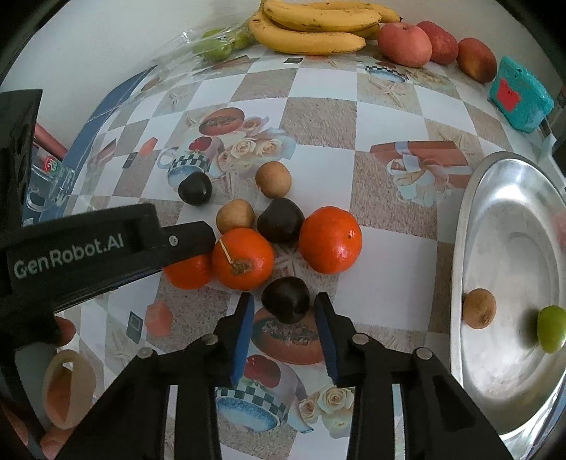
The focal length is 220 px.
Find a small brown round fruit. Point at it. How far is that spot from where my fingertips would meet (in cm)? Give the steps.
Where the fingertips would meet: at (283, 303), depth ≈ 12.9 cm
Small brown round fruit: at (236, 214), depth ≈ 13.2 cm
Ahead = object depth - fingertip depth = 13.2 - 12.9 = 0.3 cm
Right of the fingertips ≈ -2.9 cm
Down from the fingertips ≈ -5.4 cm
Distance = sqrt(ahead^2 + right^2 + down^2) = sqrt(0.3^2 + (-2.9)^2 + (-5.4)^2) = 6.1 cm
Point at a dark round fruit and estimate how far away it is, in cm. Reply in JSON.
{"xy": [286, 299], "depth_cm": 11.5}
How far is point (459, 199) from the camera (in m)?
0.123
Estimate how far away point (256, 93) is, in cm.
19.0
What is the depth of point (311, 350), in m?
0.120
